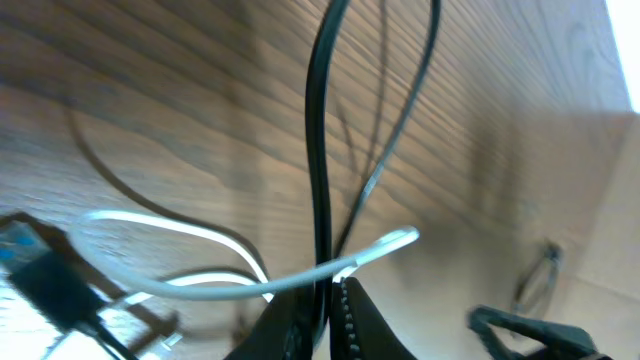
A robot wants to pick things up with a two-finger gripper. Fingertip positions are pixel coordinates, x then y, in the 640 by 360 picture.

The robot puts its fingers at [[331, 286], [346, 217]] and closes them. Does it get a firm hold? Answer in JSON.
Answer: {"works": true}

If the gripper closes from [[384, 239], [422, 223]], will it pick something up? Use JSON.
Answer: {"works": false, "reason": "finger_hits_object"}

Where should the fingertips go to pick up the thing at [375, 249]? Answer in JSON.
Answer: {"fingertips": [[384, 263], [386, 214]]}

